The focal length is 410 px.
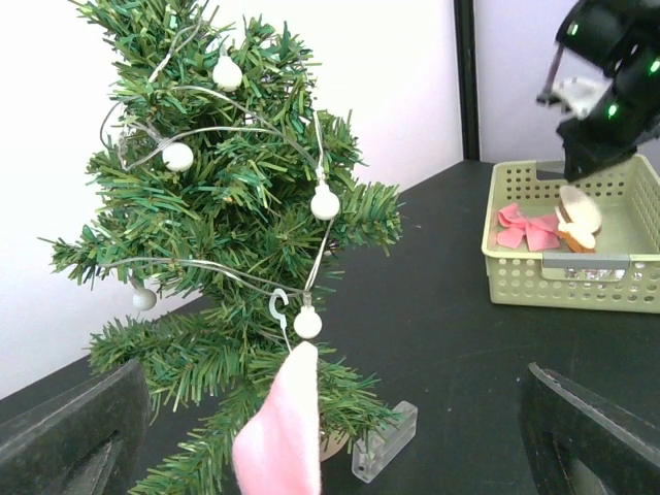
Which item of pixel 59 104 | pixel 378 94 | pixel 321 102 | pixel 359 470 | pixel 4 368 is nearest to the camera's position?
pixel 359 470

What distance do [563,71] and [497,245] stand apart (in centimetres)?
41.2

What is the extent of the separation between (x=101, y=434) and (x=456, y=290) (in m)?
0.52

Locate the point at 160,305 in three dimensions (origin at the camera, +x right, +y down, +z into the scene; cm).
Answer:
(-28.9, 9.3, 67.8)

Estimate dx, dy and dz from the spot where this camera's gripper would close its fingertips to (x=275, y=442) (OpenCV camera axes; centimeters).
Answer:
(-2.8, 5.9, 9.8)

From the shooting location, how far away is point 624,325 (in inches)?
17.26

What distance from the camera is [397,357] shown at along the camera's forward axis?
471 mm

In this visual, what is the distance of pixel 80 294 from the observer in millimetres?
609

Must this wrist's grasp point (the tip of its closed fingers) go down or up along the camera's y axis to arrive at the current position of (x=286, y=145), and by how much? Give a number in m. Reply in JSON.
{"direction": "up", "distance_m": 0.090}

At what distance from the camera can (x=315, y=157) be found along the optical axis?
0.736 feet

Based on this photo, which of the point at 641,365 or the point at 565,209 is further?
the point at 565,209

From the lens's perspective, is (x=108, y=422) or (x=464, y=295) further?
(x=464, y=295)

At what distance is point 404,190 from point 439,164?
0.12m

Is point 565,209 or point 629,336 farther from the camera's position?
point 565,209

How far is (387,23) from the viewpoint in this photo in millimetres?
770

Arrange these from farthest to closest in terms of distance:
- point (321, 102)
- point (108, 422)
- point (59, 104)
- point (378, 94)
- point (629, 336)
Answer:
point (378, 94) → point (321, 102) → point (59, 104) → point (629, 336) → point (108, 422)

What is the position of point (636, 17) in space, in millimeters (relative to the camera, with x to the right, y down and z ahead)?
(284, -218, 373)

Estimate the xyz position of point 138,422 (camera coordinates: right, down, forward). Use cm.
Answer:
(-4.4, 3.9, 9.2)

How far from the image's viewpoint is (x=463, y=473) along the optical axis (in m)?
0.34

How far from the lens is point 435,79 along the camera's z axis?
88.5 centimetres

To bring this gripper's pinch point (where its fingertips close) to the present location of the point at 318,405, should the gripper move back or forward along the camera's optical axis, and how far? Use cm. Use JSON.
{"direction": "forward", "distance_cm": 9.8}

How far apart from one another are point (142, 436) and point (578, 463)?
9.4 centimetres

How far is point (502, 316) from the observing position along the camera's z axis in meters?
0.49

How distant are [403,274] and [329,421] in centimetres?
43.5

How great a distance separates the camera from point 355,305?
57.3 centimetres

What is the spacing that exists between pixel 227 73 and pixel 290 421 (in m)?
0.18

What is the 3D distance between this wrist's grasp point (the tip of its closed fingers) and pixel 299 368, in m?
0.09
